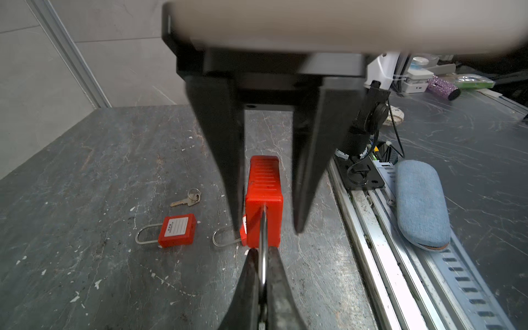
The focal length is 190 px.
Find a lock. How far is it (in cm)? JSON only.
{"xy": [178, 227], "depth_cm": 28.2}
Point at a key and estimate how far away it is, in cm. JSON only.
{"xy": [193, 198], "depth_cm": 34.2}
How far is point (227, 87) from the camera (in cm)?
7.9
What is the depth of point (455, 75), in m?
0.643
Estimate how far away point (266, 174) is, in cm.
11.7
